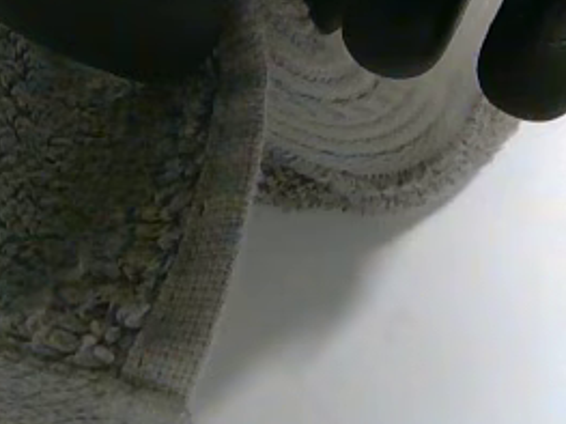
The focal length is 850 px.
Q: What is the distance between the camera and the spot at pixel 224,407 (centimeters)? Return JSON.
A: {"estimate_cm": 23.4}
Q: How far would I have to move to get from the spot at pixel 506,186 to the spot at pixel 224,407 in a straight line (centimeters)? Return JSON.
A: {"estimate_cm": 14.2}
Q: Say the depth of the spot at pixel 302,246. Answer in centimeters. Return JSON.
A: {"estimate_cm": 26.3}
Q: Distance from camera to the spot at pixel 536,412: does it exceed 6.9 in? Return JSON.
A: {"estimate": true}
